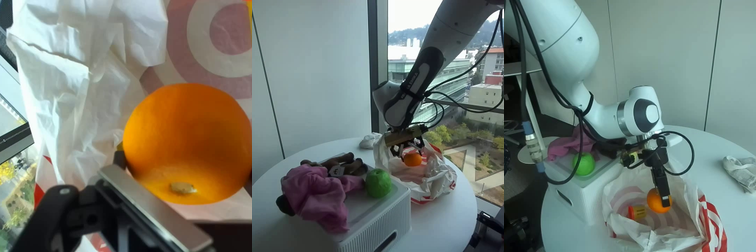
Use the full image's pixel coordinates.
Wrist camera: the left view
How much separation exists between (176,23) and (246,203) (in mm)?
212

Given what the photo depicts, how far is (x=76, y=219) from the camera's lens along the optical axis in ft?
0.35

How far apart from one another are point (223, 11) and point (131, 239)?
215 millimetres

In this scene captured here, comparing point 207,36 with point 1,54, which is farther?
point 1,54

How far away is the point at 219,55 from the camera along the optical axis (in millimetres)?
245

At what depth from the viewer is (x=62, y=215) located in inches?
3.66

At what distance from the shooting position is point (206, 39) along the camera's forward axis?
0.24m

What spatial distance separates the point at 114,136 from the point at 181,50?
0.375 ft

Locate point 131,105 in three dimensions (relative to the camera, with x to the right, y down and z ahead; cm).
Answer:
(0.6, -2.3, 28.3)

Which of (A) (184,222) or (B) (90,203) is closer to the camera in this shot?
(A) (184,222)

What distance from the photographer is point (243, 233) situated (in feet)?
0.28

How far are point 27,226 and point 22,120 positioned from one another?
5.324 feet

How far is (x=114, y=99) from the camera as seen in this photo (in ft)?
0.90

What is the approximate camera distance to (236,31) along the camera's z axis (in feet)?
0.76

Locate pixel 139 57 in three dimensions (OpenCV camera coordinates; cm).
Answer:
(1.4, -6.8, 25.6)

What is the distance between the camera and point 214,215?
0.31 metres

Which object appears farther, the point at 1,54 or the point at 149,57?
the point at 1,54
